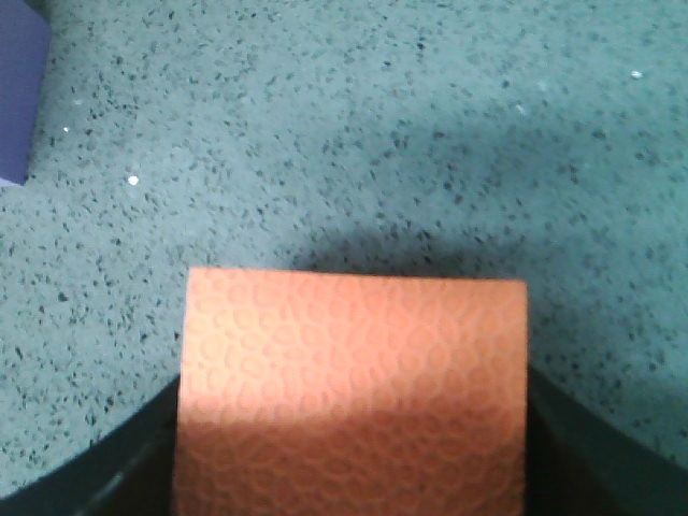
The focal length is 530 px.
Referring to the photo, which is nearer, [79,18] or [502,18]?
[502,18]

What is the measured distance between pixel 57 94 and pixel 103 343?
88mm

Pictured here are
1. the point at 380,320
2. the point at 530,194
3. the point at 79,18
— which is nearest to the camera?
the point at 380,320

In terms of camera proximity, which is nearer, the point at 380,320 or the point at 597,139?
the point at 380,320

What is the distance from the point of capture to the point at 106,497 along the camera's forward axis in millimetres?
66

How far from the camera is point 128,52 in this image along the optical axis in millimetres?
184

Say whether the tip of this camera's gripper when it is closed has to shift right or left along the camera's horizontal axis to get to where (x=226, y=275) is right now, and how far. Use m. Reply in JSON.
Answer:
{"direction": "left", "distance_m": 0.023}

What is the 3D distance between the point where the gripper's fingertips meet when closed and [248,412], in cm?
3.5

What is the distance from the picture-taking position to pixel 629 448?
0.242 feet

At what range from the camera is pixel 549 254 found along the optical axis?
0.152 m

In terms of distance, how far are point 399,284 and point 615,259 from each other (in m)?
0.087

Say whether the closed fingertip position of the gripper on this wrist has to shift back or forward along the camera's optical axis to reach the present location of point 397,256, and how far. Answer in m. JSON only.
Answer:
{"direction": "forward", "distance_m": 0.041}

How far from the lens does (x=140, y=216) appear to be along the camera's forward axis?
0.562 ft

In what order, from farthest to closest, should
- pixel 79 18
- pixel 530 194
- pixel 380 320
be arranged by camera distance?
pixel 79 18, pixel 530 194, pixel 380 320

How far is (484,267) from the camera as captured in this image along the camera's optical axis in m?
0.154

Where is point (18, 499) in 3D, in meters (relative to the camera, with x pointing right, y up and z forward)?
(-0.040, -0.031, 0.066)

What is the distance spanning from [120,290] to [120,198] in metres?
0.030

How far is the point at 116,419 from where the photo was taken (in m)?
0.159

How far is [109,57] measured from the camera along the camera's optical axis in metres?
0.184

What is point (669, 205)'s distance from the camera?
15.0 centimetres

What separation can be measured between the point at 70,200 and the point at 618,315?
0.171 metres

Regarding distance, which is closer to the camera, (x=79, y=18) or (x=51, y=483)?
(x=51, y=483)

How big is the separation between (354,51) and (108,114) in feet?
0.280

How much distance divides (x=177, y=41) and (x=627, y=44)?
0.144 meters

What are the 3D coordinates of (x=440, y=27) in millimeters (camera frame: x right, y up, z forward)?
(32, 70, 170)

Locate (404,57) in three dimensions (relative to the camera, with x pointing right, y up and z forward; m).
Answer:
(0.021, 0.060, 0.170)

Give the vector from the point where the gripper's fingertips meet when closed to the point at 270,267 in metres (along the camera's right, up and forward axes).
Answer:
(-0.025, 0.025, 0.046)
